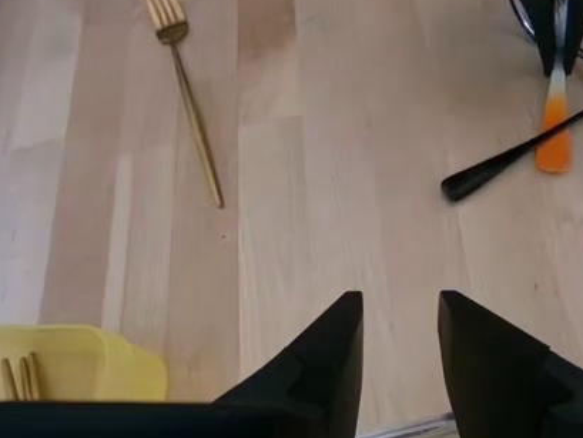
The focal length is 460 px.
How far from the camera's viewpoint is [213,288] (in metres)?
0.300

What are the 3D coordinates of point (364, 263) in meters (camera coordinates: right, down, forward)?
(0.045, 0.027, 0.277)

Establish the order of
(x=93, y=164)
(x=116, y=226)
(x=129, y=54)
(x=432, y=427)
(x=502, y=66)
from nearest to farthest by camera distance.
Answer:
(x=432, y=427), (x=502, y=66), (x=116, y=226), (x=93, y=164), (x=129, y=54)

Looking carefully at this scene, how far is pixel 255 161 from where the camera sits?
1.070 ft

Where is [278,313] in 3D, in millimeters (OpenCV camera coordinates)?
(-7, 57, 282)

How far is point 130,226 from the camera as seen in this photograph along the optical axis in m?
0.336

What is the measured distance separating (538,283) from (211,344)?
19.6cm

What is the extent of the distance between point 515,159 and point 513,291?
84 millimetres

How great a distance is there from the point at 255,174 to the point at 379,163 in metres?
0.085

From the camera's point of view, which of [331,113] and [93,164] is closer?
[331,113]

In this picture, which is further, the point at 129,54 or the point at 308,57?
the point at 129,54

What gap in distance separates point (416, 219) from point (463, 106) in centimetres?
8.6

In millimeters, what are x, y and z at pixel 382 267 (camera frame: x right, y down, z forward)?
(55, 29, 273)

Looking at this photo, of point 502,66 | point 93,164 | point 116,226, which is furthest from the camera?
point 93,164

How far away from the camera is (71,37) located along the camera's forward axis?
0.426 meters

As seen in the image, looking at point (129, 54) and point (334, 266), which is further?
point (129, 54)

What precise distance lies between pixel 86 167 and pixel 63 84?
0.088 metres

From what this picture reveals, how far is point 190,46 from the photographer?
38.4 cm

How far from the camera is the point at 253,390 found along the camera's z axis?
62mm

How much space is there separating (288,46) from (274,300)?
194 millimetres

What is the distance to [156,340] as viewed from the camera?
0.299 metres

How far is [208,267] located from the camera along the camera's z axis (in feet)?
1.007

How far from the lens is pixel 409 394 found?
0.243 meters
